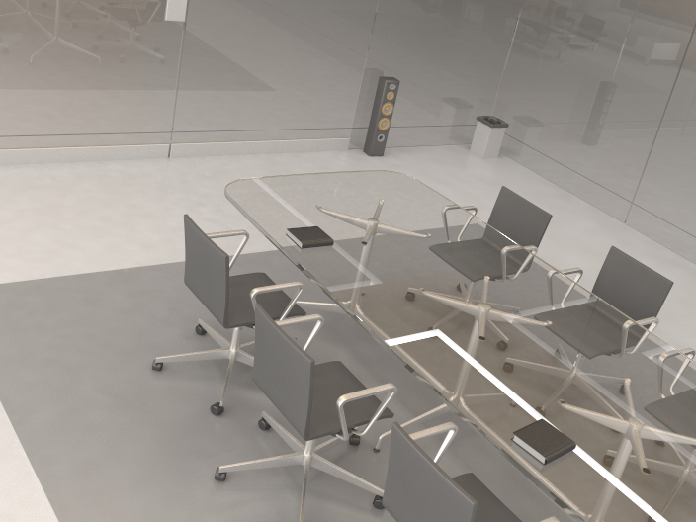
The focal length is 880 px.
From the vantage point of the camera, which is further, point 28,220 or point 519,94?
point 519,94

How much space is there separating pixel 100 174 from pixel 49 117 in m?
0.52

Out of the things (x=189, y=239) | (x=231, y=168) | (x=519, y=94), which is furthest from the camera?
(x=519, y=94)

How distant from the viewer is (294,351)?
3.32m

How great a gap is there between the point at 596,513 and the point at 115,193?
13.7 ft

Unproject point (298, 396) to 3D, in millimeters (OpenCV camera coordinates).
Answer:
(-190, 519, 3396)

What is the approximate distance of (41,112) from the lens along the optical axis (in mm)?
6078

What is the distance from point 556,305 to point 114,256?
2.64 meters

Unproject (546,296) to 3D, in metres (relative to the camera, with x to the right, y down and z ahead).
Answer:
(0.97, 0.17, 4.28)

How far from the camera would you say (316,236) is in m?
4.29

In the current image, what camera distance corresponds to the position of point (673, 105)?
7.00m

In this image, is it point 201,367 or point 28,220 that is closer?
point 201,367

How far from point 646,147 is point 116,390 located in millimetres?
4984

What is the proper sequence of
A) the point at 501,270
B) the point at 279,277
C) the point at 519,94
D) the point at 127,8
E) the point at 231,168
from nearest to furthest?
the point at 501,270 < the point at 279,277 < the point at 127,8 < the point at 231,168 < the point at 519,94

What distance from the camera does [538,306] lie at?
4163 millimetres

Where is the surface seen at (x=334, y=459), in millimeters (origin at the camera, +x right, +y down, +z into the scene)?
(-59, 896, 4026)

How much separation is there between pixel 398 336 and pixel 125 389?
54.6 inches

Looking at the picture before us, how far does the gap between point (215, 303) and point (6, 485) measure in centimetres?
113

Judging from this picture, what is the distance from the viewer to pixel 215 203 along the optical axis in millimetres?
6240

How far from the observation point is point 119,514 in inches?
137

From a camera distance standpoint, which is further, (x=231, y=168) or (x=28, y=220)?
(x=231, y=168)

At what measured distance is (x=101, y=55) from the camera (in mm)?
6120

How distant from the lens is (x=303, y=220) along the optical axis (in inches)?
177
